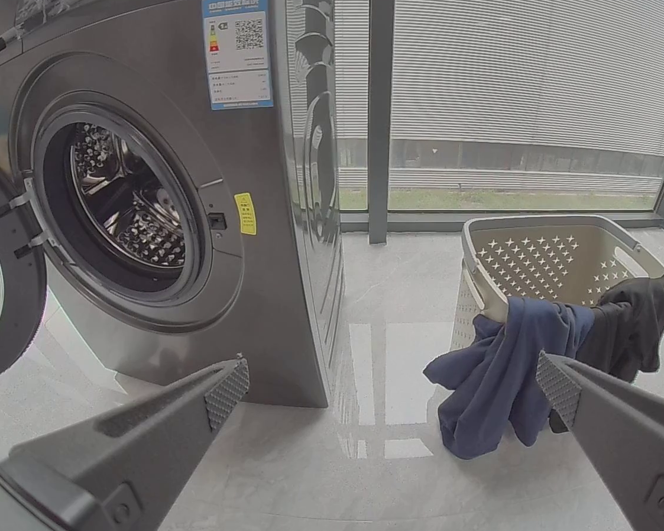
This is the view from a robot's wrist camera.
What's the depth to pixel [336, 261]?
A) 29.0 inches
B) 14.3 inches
A
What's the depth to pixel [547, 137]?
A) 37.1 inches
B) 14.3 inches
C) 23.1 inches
A
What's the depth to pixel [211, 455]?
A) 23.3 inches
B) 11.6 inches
A
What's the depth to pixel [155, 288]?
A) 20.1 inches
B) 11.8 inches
A
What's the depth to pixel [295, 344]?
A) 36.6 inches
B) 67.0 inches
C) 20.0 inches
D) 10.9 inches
C
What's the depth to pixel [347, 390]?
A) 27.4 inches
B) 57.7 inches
A
